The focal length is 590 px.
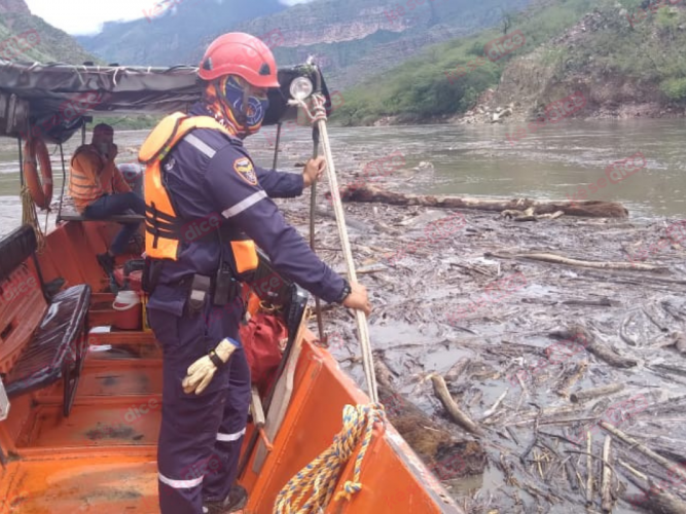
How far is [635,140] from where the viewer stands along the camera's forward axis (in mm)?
23966

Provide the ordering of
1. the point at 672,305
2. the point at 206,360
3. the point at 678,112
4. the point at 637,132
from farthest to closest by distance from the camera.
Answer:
the point at 678,112 → the point at 637,132 → the point at 672,305 → the point at 206,360

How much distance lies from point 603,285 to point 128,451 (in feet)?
19.0

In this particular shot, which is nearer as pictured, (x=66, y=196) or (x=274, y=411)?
(x=274, y=411)

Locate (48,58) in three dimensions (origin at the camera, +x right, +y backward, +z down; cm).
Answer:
(-3250, -6605, -2200)

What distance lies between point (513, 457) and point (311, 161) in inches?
92.3

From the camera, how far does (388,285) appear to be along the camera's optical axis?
7.46 m

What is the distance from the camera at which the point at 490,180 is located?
16.6m

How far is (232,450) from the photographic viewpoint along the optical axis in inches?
104

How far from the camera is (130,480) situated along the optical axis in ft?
9.48

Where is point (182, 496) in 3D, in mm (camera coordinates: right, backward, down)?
(-635, -2357, 946)

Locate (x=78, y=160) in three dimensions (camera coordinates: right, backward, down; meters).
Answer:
(-2.31, -5.22, -0.84)

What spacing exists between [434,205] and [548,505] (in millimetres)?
9230

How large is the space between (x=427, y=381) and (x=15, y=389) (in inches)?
120

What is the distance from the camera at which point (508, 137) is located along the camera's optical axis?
30.8 metres

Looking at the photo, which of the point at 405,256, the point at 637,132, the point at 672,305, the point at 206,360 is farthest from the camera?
the point at 637,132

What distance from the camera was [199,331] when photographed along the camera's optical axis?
7.51 ft

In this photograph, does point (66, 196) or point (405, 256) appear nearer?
point (405, 256)

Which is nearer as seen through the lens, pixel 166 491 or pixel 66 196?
pixel 166 491

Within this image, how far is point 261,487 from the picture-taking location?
9.27ft

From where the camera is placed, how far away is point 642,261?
7755mm

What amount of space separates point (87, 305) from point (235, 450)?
1.88 meters

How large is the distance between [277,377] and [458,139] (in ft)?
101
